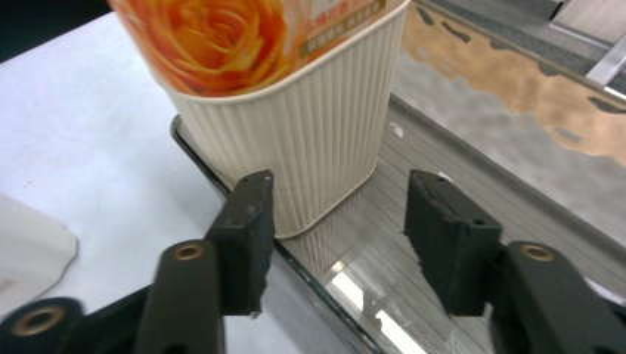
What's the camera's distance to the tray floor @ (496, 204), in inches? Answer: 7.7 in
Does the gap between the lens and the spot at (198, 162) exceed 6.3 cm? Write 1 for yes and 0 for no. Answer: 1
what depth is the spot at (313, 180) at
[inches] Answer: 5.9 in
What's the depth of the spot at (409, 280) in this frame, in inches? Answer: 6.9 in
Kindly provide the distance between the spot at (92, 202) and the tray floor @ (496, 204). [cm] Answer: 26.0 cm
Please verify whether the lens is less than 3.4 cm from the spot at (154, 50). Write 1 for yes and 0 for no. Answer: 0
